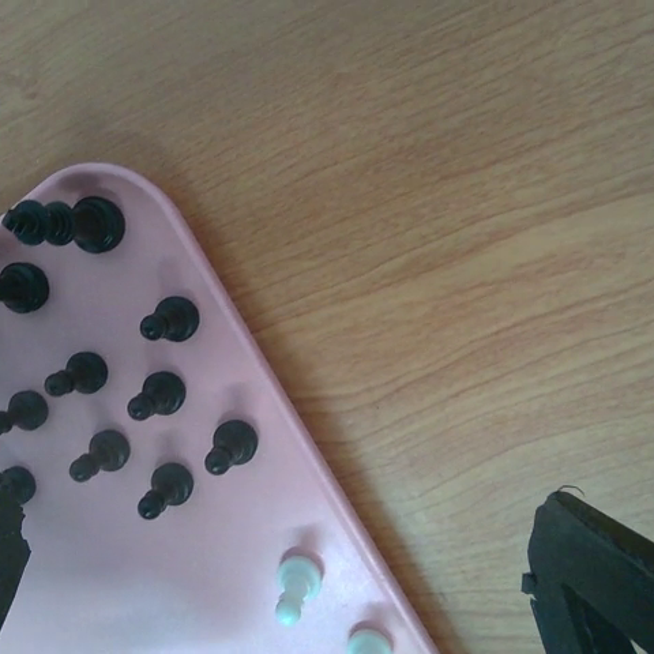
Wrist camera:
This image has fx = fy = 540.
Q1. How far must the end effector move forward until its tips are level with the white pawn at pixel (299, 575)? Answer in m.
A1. 0.058 m

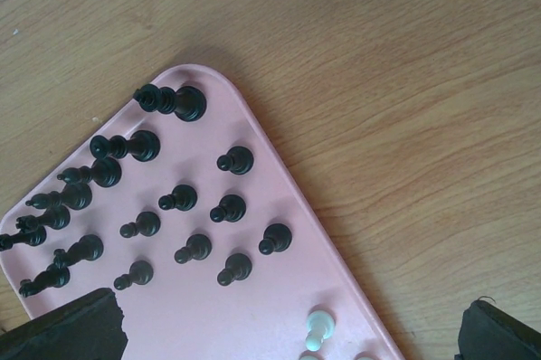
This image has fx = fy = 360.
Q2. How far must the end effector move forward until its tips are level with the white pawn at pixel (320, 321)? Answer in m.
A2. 0.071 m

